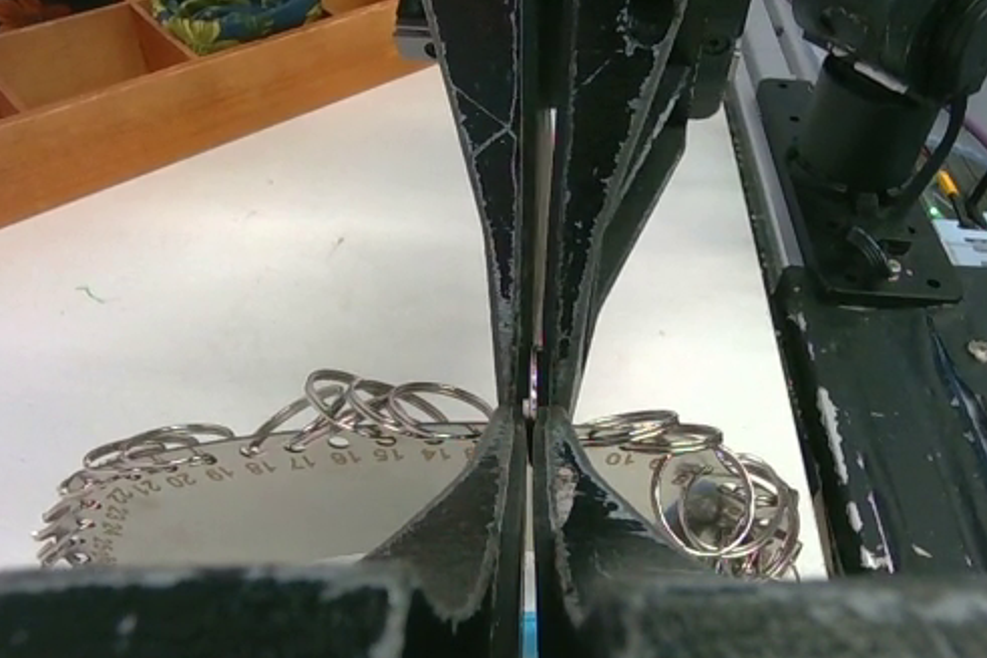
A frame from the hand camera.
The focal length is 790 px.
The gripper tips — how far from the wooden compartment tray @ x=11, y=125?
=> 32.5 cm
